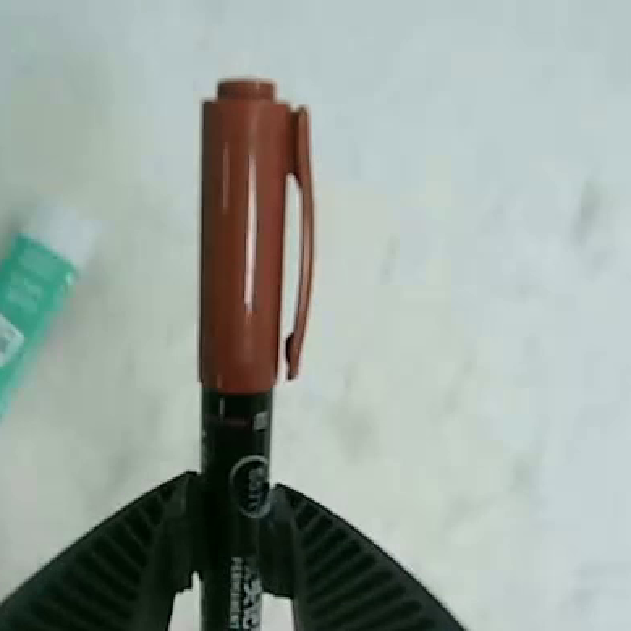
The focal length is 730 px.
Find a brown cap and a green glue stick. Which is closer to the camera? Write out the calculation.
Brown cap: pixel (253, 136), depth ≈ 10.3 cm
Green glue stick: pixel (5, 332), depth ≈ 19.5 cm
Comparison: 10.3 < 19.5
Closer to the camera: brown cap
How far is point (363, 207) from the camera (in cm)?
22.2
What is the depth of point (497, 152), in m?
0.225
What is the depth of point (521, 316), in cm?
22.6
